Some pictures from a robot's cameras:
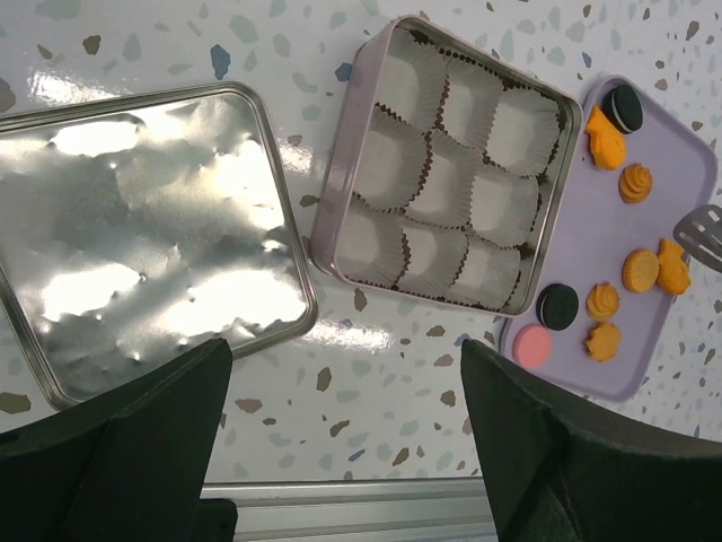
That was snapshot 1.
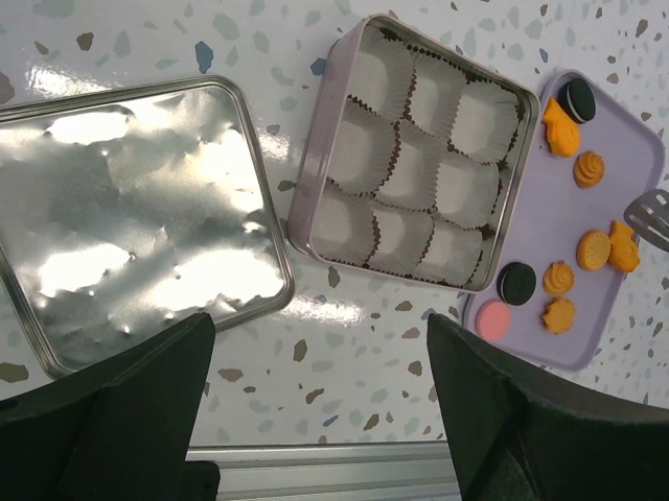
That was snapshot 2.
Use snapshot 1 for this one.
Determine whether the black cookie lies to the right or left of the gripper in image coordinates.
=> right
